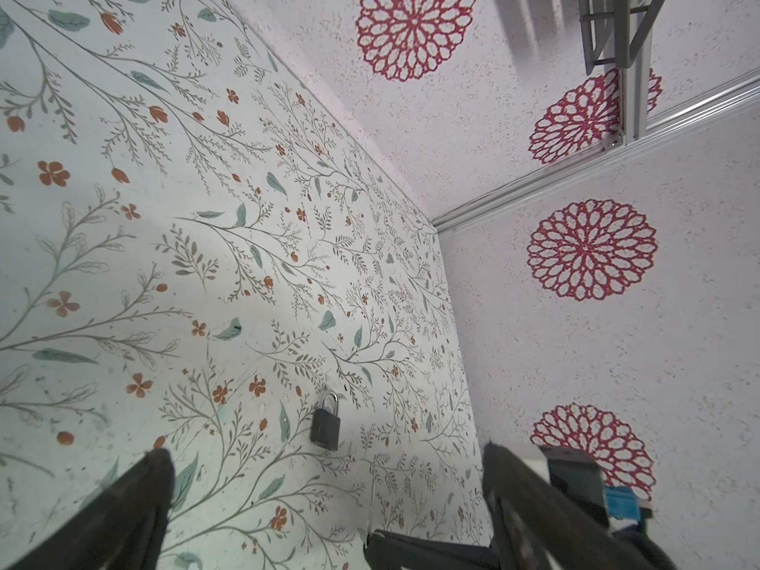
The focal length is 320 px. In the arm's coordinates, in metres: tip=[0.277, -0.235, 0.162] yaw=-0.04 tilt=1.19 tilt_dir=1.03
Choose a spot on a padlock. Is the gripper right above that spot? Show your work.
Padlock: at (326, 422)
Spot straight below the gripper: (117, 466)
Error right in the picture ≈ 0.168 m
Error up in the picture ≈ 0.033 m
Picture right, in the arm's axes = (cos(yaw), sin(yaw)) = (cos(-0.04), sin(-0.04)) = (0.999, -0.040)
Picture up, in the arm's axes = (-sin(yaw), cos(yaw)) = (0.040, 0.999)
Move = error right × picture right + error up × picture up = 0.168 × (0.999, -0.040) + 0.033 × (0.040, 0.999) = (0.169, 0.026) m
New position = tip + move = (0.277, -0.235) + (0.169, 0.026) = (0.446, -0.209) m
Length of the move = √(0.169² + 0.026²) = 0.171 m
Lined up (within 0.02 m)? 0.171 ≥ 0.02, so no
